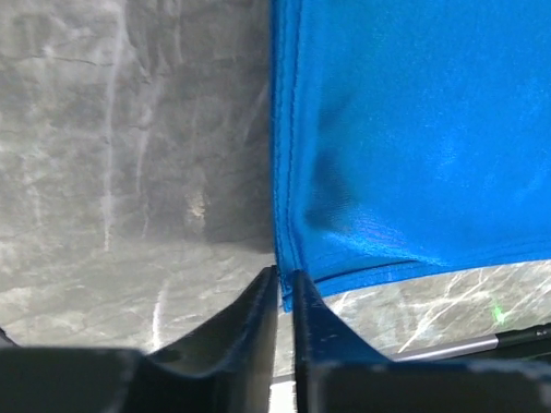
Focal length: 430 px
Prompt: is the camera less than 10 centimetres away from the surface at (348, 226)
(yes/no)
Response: no

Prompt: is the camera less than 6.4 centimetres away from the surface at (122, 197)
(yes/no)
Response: no

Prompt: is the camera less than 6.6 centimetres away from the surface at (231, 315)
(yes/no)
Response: no

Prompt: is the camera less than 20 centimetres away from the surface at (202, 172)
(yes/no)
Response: yes

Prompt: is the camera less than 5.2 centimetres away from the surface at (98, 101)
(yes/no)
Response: no

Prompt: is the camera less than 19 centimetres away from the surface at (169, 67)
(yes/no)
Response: yes

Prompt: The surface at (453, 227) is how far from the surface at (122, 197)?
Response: approx. 11.9 centimetres

